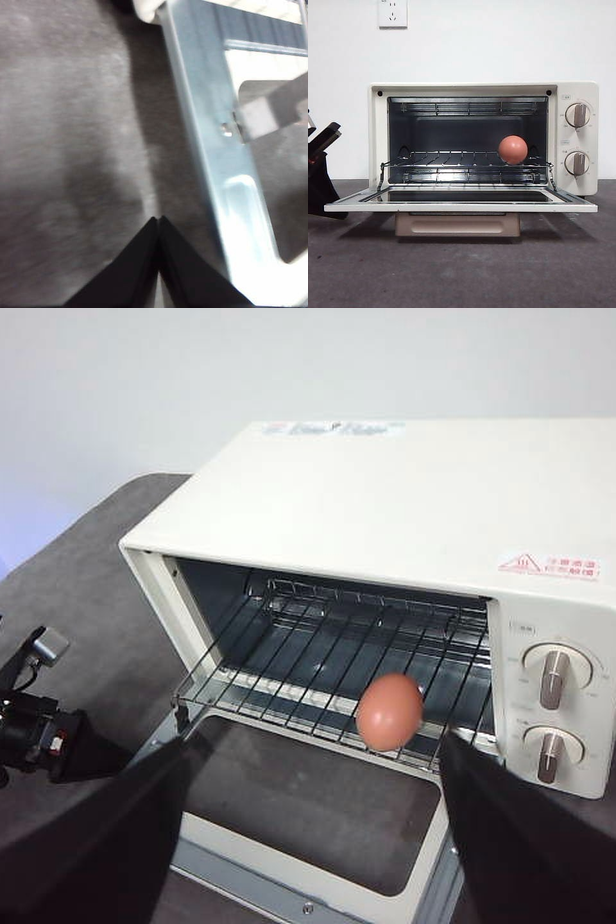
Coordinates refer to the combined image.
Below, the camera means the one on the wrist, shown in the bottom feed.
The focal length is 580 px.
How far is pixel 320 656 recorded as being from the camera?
0.570 meters

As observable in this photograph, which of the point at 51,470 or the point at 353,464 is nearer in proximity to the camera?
the point at 353,464

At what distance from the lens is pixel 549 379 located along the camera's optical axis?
63.5 cm

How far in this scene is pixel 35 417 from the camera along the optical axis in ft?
3.393

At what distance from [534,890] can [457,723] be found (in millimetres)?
361

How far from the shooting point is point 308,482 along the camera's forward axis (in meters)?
0.450

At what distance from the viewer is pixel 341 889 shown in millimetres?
414

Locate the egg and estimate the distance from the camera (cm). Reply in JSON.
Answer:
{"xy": [391, 711], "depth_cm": 39.2}

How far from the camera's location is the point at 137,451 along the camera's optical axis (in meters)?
0.990

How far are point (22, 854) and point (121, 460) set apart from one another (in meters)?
1.036

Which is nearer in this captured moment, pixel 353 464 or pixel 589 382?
pixel 353 464

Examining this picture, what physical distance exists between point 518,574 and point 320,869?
0.854ft

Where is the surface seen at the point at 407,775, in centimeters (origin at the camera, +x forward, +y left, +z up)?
(47.0, -8.1, -13.0)

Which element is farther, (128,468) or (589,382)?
(128,468)

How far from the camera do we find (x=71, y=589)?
31.58 inches

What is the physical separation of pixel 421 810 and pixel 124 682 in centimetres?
35.1

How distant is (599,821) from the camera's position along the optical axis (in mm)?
409

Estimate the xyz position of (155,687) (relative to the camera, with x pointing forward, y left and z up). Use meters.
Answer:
(0.619, 0.163, -0.076)
